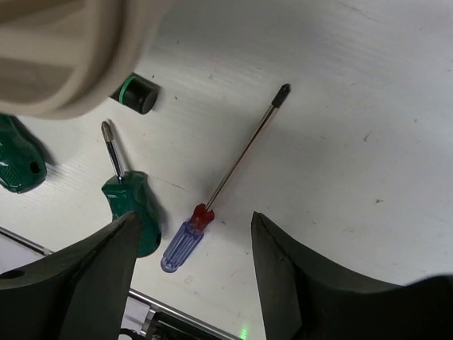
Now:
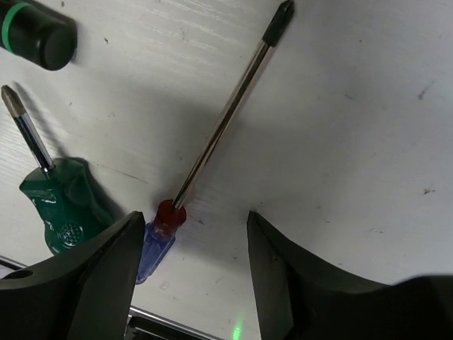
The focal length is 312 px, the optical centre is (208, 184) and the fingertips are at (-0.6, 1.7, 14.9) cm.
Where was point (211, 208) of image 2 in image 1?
[233, 212]
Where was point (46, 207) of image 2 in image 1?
[118, 204]
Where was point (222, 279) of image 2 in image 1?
[236, 272]
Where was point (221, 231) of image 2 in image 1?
[238, 230]
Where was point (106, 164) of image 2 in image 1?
[160, 177]
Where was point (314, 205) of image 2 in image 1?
[305, 210]
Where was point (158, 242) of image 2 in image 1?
[193, 235]
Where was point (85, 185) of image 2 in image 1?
[144, 191]
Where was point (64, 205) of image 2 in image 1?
[131, 203]
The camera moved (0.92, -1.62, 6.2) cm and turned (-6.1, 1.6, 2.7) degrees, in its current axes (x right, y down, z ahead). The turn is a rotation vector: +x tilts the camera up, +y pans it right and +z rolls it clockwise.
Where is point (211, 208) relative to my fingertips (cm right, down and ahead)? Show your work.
Match in image 1: (233, 212)
Lens distortion: small
With the camera's turn undone = (233, 212) rotated by (6.1, -1.6, -2.7) degrees = (225, 178)
Parallax in y = 178 − 208 = -30 px
Pixels from centre = 178 − 184 = -6 px
Depth = (focal length × move down − pixels from centre × move ahead) / parallax = (312 × (-1.62) − (-6) × 6.2) / (-30) = (-505.44 − (-37.2)) / (-30) = -468.24 / (-30) = 15.6 cm
Right of the camera = (x − centre x) × depth / focal length = (211 − 208) × 15.6 / 312 = 0.1 cm
Down from the camera = (y − centre y) × depth / focal length = (208 − 184) × 15.6 / 312 = 1.2 cm
Offset = (right, down, depth) − fingertips = (0.1, 1.2, 15.6) − (-0.6, 1.7, 14.9) = (0.7, -0.5, 0.7) cm
Between the fingers? maybe
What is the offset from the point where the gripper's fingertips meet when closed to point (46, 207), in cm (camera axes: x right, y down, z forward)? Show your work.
Match in image 1: (118, 204)
Lens distortion: small
With the camera's turn undone = (118, 204) rotated by (6.1, -1.6, -2.7) degrees = (109, 175)
Parallax in x = 109 − 46 = 63 px
Pixels from centre = 109 − 208 = -99 px
Depth = (focal length × move right − pixels from centre × move ahead) / parallax = (312 × 0.92 − (-99) × 6.2) / 63 = (287.04 − (-613.8)) / 63 = 900.84 / 63 = 14.3 cm
Right of the camera = (x − centre x) × depth / focal length = (46 − 208) × 14.3 / 312 = -7.4 cm
Down from the camera = (y − centre y) × depth / focal length = (207 − 184) × 14.3 / 312 = 1.1 cm
Offset = (right, down, depth) − fingertips = (-7.4, 1.1, 14.3) − (-0.6, 1.7, 14.9) = (-6.8, -0.6, -0.6) cm
Between the fingers? no
